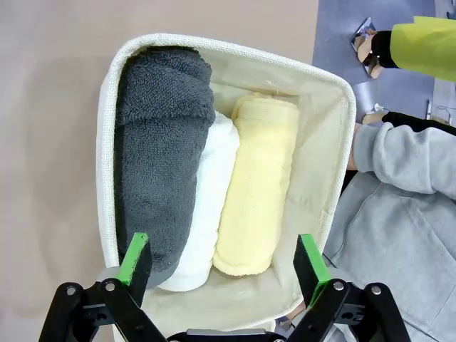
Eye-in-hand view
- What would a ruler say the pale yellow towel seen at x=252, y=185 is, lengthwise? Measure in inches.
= 8.0
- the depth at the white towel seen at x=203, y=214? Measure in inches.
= 10.2
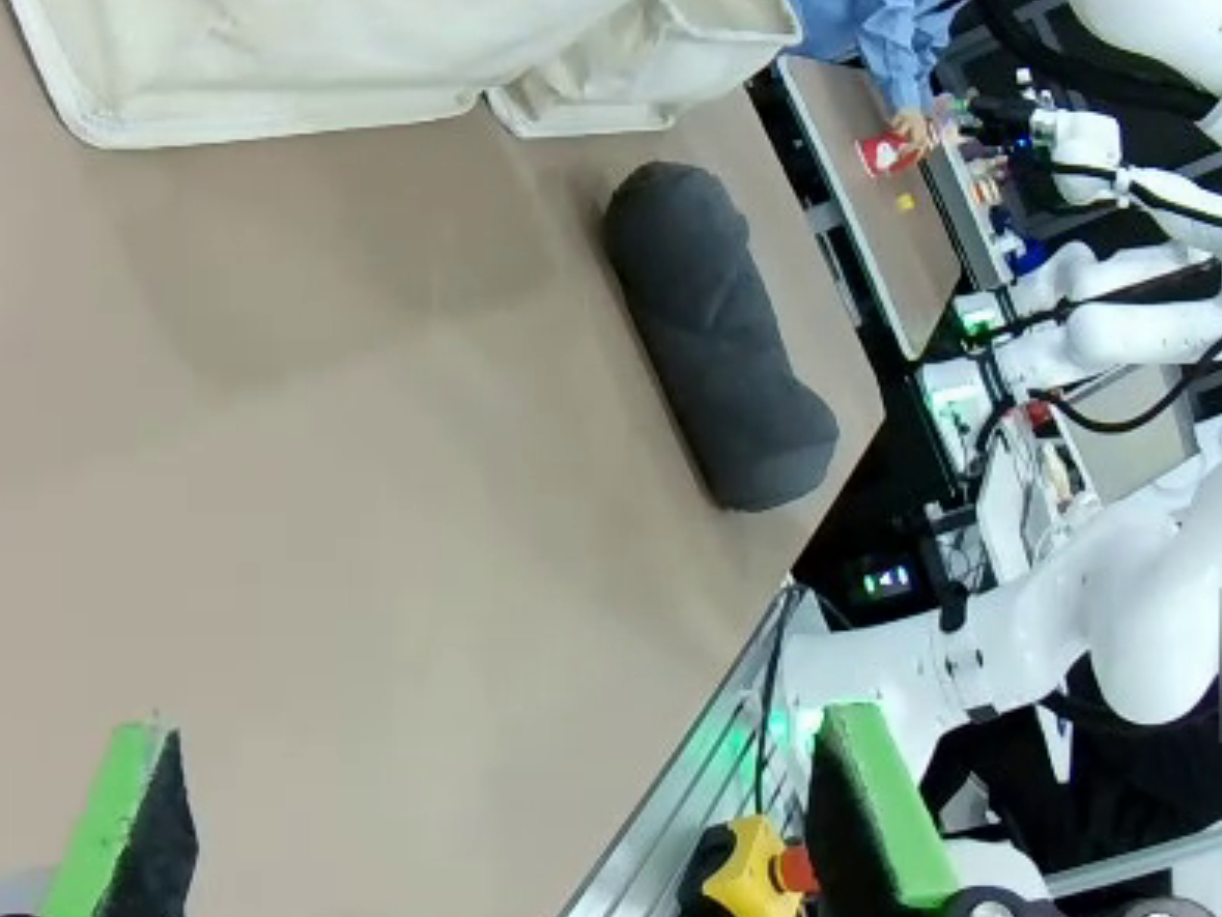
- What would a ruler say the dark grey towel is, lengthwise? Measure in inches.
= 8.3
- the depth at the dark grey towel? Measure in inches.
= 24.6
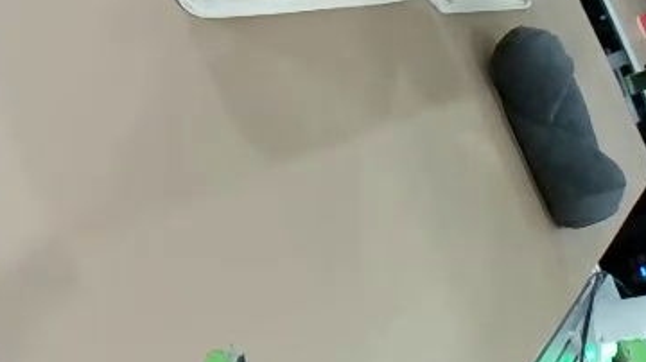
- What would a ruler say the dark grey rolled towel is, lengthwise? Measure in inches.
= 8.3
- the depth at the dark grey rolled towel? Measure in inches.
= 24.5
